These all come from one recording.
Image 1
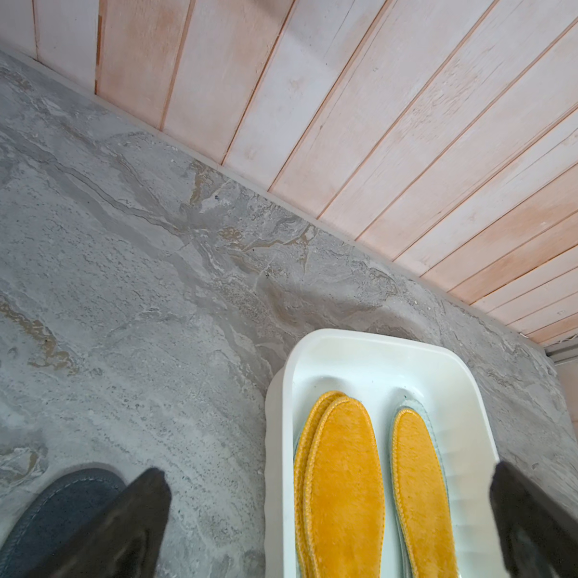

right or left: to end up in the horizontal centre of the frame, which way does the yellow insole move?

left

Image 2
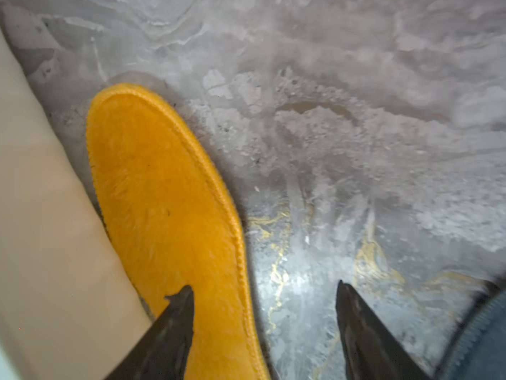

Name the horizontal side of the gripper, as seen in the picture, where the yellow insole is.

left

